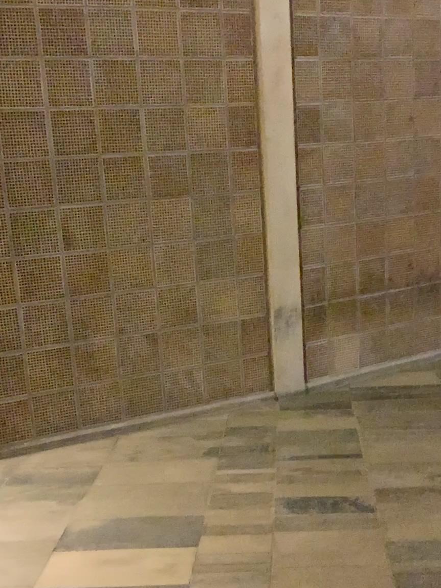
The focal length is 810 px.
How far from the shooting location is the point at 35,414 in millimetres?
4552

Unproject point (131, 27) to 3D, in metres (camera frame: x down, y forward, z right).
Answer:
(-1.43, 4.42, -0.47)

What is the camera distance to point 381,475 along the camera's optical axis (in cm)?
389

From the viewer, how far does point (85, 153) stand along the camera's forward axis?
443 centimetres

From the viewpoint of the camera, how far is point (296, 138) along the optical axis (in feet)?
16.2

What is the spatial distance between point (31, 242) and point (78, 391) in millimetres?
882

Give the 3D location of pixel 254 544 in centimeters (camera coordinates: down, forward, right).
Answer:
(103, 332, 14)

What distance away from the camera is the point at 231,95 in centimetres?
472

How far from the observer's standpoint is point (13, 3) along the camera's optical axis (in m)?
4.17

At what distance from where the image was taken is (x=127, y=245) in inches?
181

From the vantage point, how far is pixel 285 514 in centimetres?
357

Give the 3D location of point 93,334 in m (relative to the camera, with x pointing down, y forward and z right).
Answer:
(0.22, 4.61, -0.71)

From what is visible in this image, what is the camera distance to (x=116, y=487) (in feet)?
13.0

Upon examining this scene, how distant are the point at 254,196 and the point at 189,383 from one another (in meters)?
1.20
